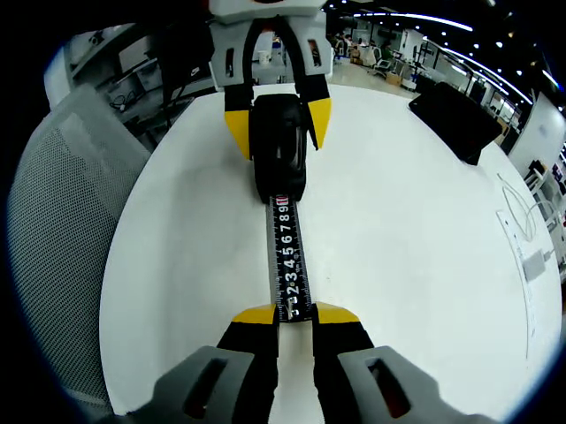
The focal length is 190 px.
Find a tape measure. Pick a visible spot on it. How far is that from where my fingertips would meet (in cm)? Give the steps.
Where the fingertips would meet: pixel (295, 302), depth ≈ 12.5 cm
Tape measure: pixel (292, 289), depth ≈ 12.3 cm
Forward = object depth − fingertip depth = 12.3 − 12.5 = -0.2 cm
Right of the fingertips ≈ -0.3 cm
Down from the fingertips ≈ -1.2 cm
Straight-line distance = √(forward² + right² + down²) = √((-0.2)² + (-0.3)² + (-1.2)²) = 1.3 cm
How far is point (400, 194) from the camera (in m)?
0.18
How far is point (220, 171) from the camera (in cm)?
20.3
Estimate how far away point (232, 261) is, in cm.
14.3
